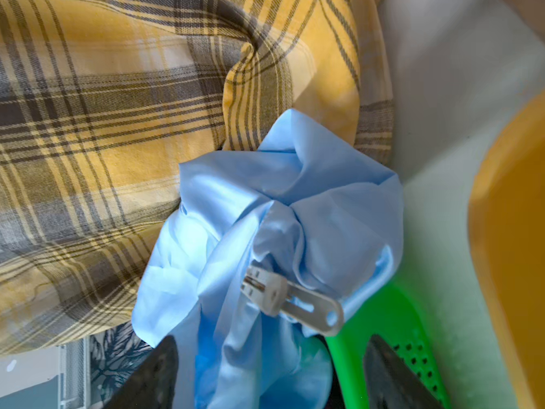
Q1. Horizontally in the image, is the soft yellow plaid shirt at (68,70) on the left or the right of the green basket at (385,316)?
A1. left

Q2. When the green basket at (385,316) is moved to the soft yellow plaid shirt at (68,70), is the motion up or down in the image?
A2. up

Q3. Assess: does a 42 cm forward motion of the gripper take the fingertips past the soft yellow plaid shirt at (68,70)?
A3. yes

